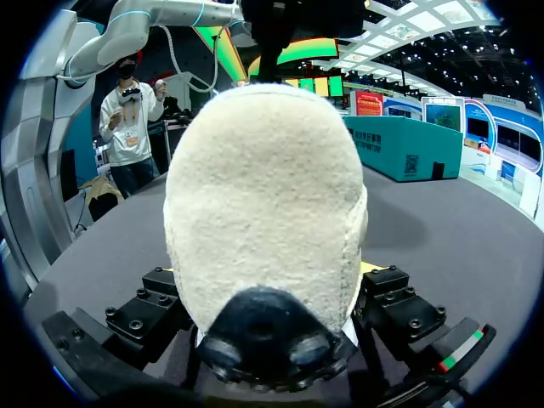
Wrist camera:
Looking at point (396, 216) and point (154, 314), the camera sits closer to point (154, 314).
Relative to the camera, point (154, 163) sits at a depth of 44.8 inches.
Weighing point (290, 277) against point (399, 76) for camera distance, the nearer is point (290, 277).
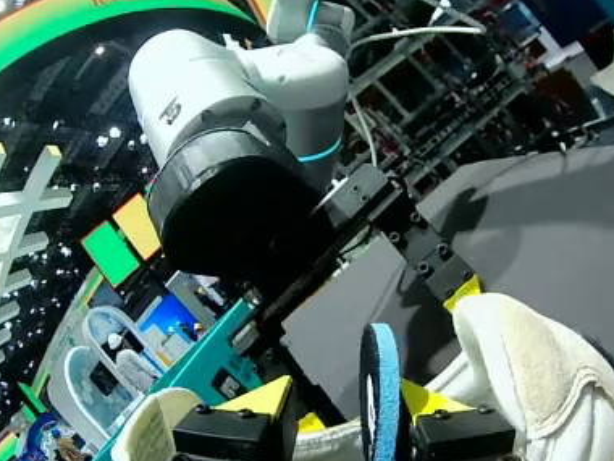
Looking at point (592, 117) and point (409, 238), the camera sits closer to point (409, 238).
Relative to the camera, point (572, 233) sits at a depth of 9.7 inches.
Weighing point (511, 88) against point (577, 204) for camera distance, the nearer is point (577, 204).
